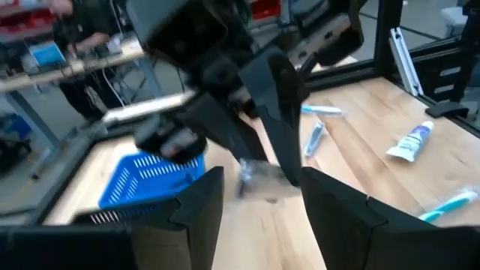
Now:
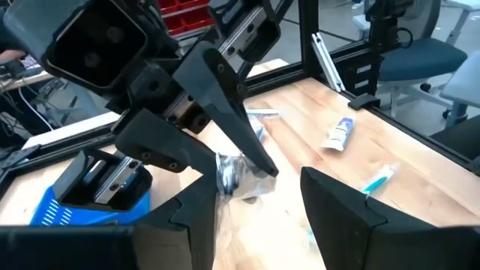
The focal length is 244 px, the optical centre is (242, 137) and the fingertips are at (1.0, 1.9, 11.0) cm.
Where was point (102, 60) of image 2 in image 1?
[187, 46]
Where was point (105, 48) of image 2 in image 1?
[191, 38]
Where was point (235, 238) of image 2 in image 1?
[283, 232]
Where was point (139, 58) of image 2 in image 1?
[216, 49]
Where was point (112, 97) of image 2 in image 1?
[190, 75]
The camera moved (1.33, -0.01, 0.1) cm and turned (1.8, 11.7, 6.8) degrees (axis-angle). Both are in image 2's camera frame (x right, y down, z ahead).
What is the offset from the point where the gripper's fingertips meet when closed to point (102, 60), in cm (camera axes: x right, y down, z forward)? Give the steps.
In image 1: (187, 46)
Lens distortion: small, but the shift is too small to rely on once the turn is undone
Depth by eye ≈ 12.8 cm
Right of the camera = (x - centre x) · depth / focal length = (102 - 242) · 12.8 / 244 = -7.3 cm
Down from the camera = (y - centre y) · depth / focal length = (60 - 137) · 12.8 / 244 = -4.0 cm
From the fingertips = (right, down, depth) - fingertips = (-7.3, -4.0, 12.8) - (1.0, 1.9, 11.0) = (-8.3, -5.9, 1.8) cm
Would closing now pinch that exact spot? no
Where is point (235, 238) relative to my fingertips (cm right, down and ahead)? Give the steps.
In image 1: (283, 232)
Lens distortion: small
Without the rotation = (283, 232) rotated by (-1.8, -11.7, -6.8) degrees = (244, 237)
Shift in x = 244 - 235 = 9 px, too small to triangulate
Depth by eye ≈ 31.2 cm
Right of the camera = (x - centre x) · depth / focal length = (235 - 242) · 31.2 / 244 = -0.9 cm
Down from the camera = (y - centre y) · depth / focal length = (238 - 137) · 31.2 / 244 = 12.9 cm
From the fingertips = (right, down, depth) - fingertips = (-0.9, 12.9, 31.2) - (1.0, 1.9, 11.0) = (-1.9, 11.0, 20.2) cm
Would closing now pinch that exact spot? no
